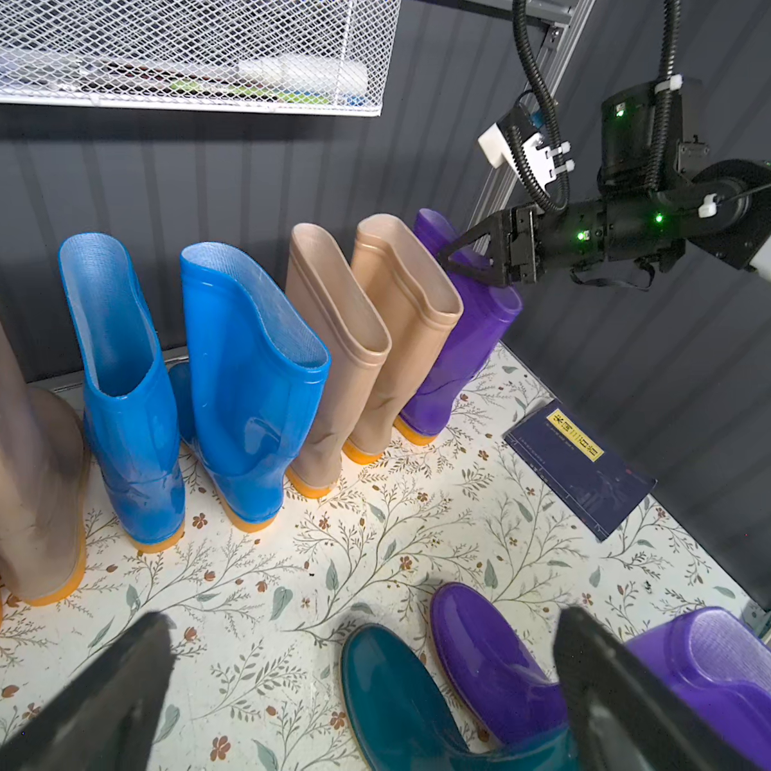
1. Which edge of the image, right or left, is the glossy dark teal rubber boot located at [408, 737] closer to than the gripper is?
right
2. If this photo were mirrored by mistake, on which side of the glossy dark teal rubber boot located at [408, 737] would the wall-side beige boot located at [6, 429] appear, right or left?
right
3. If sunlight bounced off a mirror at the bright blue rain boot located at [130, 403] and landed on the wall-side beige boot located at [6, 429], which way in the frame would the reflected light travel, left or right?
left
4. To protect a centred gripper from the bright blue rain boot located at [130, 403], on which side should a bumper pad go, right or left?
left
